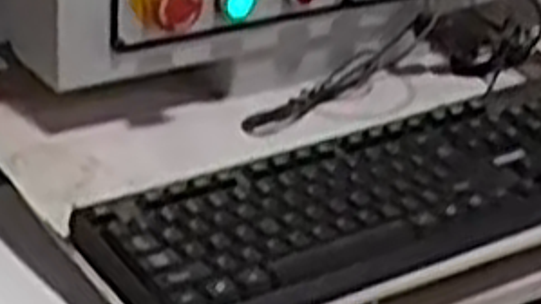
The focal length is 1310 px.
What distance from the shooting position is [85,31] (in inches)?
36.19

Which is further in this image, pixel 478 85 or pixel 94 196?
pixel 478 85

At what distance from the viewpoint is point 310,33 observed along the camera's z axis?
3.405 feet

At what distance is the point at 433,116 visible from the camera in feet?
3.265

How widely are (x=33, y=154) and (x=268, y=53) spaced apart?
8.56 inches

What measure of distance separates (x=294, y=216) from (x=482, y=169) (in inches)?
6.43

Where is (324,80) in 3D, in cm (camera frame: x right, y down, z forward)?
(4.4, -5.8, 108.6)

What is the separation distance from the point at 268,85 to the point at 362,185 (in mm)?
191

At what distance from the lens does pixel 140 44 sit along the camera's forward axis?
926 mm

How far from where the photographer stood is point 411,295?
84.8 centimetres

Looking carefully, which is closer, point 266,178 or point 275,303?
point 275,303

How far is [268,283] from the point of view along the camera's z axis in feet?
2.634

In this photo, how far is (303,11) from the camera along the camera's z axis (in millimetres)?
1015

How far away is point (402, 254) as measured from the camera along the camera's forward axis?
0.862 m

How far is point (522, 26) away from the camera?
1112mm

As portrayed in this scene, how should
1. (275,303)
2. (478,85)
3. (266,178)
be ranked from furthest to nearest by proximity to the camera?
(478,85)
(266,178)
(275,303)

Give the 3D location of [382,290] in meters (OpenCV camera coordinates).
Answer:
(0.071, 0.088, 0.835)

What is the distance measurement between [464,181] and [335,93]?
0.563 feet

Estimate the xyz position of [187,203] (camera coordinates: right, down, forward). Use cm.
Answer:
(-5.4, 3.4, 85.8)

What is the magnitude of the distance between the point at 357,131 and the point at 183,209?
0.176 metres

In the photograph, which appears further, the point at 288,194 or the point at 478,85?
the point at 478,85

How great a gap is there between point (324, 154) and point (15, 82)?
23.3cm

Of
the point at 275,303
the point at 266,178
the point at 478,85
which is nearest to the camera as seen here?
the point at 275,303
